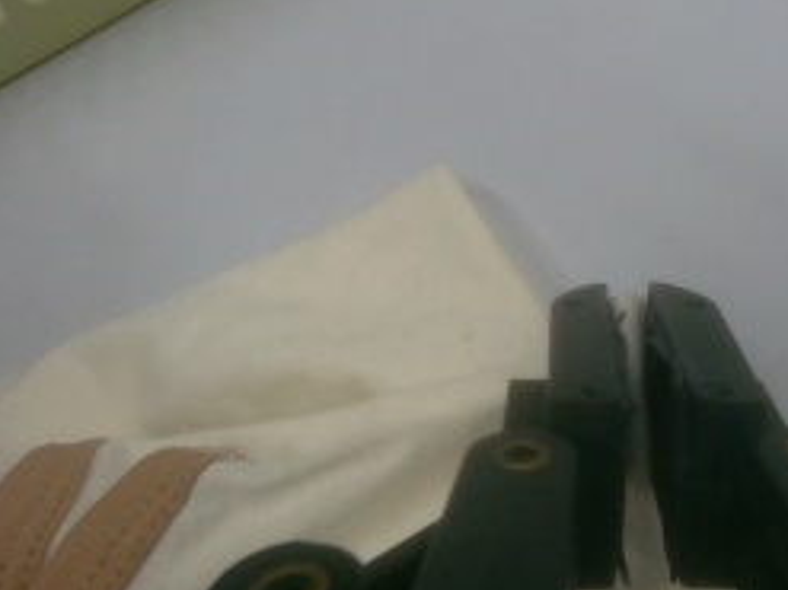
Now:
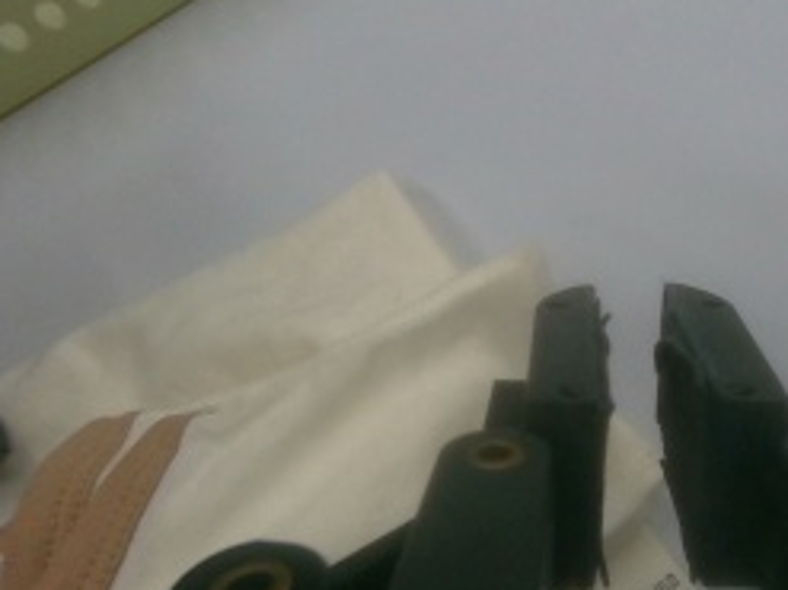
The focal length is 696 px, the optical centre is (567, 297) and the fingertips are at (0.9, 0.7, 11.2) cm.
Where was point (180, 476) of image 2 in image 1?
[189, 537]
